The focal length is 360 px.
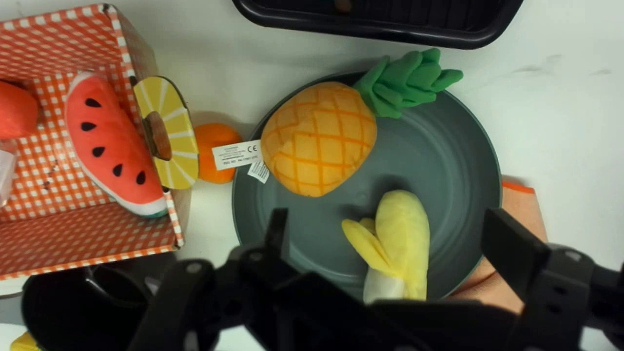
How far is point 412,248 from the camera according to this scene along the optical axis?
318 millimetres

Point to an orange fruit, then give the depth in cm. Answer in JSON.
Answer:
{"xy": [217, 134], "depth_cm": 31.6}

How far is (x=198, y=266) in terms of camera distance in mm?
109

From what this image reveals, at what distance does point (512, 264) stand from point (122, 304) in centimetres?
39.7

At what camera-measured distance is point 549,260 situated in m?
0.11

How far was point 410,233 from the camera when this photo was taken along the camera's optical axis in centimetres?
31.9

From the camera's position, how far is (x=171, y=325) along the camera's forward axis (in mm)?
86

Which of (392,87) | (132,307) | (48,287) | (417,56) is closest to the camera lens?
(417,56)

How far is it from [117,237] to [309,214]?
174mm

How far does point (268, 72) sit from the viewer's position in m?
0.34

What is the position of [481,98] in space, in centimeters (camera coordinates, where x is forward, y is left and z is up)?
(34.3, -16.1, 7.5)

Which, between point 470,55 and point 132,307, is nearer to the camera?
point 470,55

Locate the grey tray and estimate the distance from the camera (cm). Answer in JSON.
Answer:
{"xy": [456, 161], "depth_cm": 34.7}

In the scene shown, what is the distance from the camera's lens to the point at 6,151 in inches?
13.56

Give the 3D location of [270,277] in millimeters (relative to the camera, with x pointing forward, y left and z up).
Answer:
(105, 13, -29)

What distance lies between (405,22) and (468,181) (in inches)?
6.34

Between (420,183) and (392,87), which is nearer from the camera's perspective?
(392,87)

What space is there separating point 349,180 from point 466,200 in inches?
4.61

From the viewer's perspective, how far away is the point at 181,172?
0.820ft
